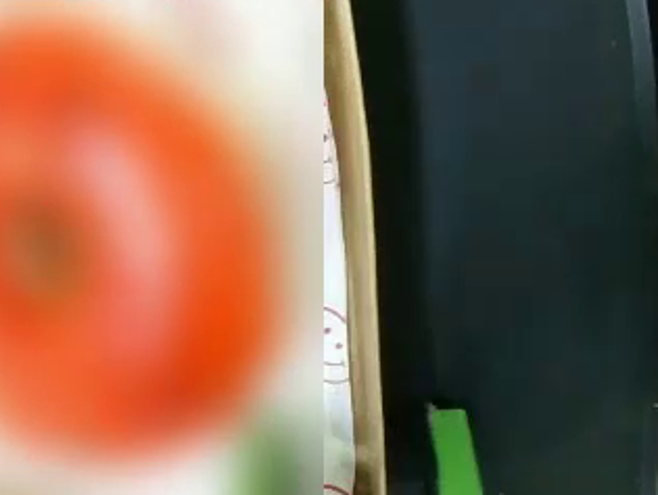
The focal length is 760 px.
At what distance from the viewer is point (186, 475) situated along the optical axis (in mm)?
141

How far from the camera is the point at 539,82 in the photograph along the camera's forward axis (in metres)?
0.142

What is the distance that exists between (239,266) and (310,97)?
32 millimetres

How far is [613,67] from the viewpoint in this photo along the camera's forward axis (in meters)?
0.138

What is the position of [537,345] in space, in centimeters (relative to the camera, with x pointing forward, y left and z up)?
(15.6, -4.4, -2.1)

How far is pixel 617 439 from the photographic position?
6.18 inches

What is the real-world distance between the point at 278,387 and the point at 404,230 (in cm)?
4.3

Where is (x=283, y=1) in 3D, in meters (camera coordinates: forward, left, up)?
(0.128, 0.008, 0.043)

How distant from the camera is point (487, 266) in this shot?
6.07 inches

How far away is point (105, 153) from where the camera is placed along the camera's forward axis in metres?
0.132

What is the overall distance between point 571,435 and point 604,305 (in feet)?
0.102

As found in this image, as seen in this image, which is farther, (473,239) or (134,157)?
(473,239)

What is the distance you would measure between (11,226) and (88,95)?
3.0 cm

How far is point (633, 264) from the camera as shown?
0.146 m

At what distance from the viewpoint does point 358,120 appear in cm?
12.0

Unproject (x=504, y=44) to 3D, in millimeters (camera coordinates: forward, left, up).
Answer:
(142, -34, 39)

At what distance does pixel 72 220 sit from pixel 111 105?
0.075 ft

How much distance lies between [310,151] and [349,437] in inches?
2.19

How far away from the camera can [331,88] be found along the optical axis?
133mm
